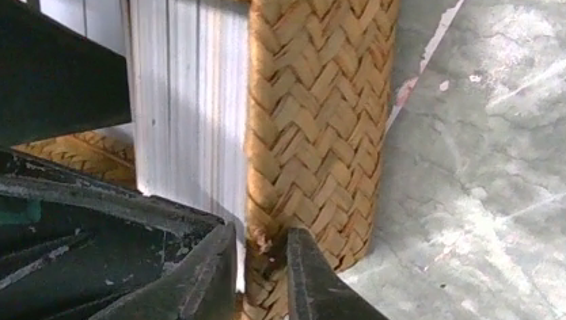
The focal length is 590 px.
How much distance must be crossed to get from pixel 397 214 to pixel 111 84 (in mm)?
108

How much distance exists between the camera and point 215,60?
5.61 inches

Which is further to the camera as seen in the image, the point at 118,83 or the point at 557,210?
the point at 118,83

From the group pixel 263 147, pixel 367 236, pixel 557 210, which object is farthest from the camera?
pixel 367 236

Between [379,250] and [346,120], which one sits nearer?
[346,120]

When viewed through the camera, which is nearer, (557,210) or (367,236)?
(557,210)

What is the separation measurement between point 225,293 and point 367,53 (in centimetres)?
7.0

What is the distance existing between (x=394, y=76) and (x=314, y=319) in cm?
10.2

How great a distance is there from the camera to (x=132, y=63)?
16.5 cm

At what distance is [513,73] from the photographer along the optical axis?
0.491 ft

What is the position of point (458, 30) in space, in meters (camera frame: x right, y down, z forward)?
(0.046, -0.034, 0.155)

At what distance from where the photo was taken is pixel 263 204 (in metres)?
0.139

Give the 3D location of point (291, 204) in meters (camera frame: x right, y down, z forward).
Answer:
(0.002, 0.011, 0.146)

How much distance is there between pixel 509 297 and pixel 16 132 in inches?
6.57

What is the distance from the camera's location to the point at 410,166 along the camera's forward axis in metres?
0.177

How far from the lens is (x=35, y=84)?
198mm

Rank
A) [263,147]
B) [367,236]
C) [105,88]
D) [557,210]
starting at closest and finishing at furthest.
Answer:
[263,147] → [557,210] → [367,236] → [105,88]

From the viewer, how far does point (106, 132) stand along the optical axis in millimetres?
266

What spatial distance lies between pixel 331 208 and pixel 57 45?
10.9 centimetres

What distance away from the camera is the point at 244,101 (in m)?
0.140

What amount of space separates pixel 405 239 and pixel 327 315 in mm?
105

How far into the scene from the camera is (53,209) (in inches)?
5.33

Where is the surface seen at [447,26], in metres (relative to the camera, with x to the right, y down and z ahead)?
(0.044, -0.036, 0.157)
